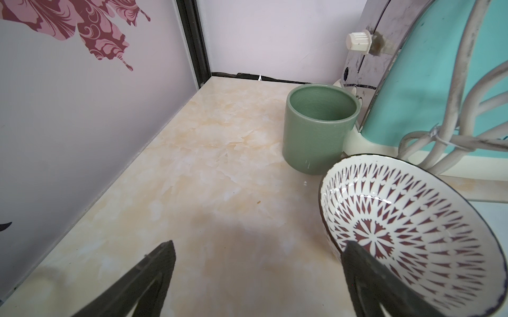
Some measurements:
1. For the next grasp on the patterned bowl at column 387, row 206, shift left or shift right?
Right
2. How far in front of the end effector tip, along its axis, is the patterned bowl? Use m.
Approximately 0.07 meters
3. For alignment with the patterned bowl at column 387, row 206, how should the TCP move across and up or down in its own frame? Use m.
0.12 meters to the right / 0.03 meters down
